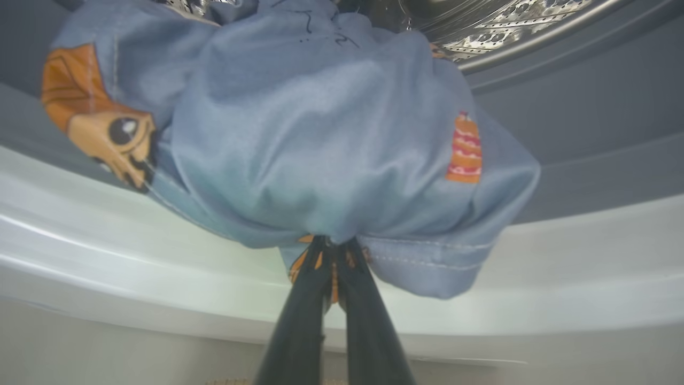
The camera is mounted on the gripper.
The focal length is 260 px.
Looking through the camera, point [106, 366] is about 28.5 cm away.
